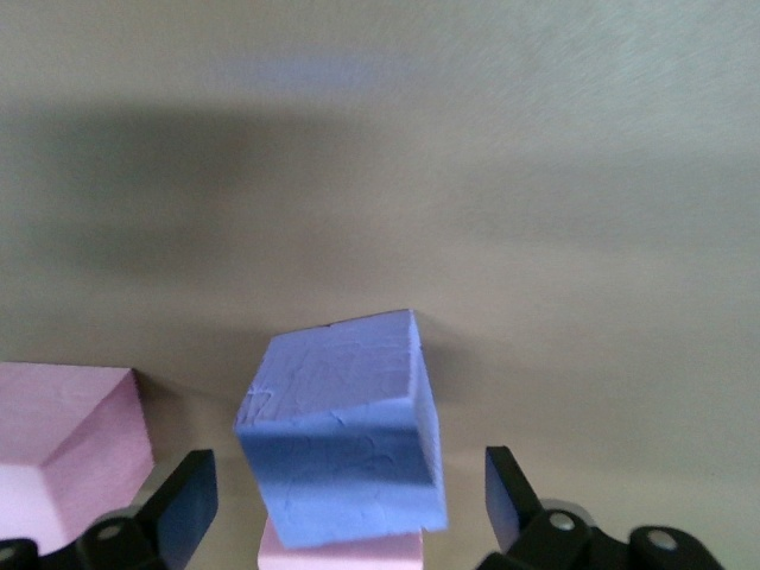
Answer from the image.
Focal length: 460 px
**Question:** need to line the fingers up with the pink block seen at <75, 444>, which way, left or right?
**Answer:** Left

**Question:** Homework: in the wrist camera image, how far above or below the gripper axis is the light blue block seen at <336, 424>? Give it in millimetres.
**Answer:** 22 mm up

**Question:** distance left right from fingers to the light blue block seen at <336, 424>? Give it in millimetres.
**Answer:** 3 mm left

